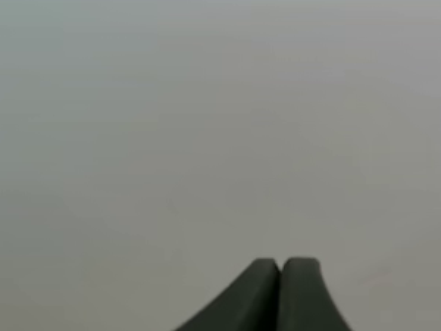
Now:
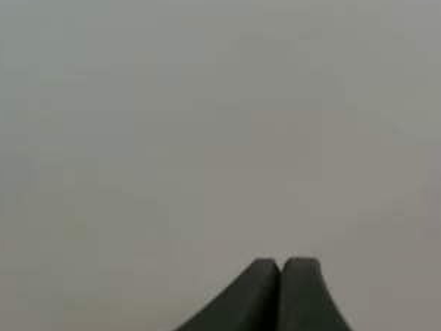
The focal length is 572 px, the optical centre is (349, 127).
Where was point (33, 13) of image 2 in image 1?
out of view
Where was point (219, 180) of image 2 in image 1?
[169, 266]
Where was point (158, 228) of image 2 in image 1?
[107, 319]
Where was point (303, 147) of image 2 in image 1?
[251, 229]
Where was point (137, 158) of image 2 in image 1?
[84, 248]
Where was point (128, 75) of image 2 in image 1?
[73, 167]
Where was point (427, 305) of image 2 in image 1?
out of view
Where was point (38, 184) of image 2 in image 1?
out of view
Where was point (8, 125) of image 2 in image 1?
out of view
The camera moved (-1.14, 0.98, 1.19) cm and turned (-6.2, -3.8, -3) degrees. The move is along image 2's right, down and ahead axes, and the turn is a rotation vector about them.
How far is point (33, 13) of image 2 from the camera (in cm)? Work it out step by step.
In image 1: out of view, so can't triangulate
Estimated depth: about 35.1 cm
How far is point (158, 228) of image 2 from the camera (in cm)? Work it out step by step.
In image 1: (107, 319)
Lens distortion: small
With the camera's turn undone = (107, 319) rotated by (6.2, 3.8, 3) degrees = (149, 237)
Disparity in x = 149 - 158 = -9 px, too small to triangulate
Estimated depth: about 40.8 cm
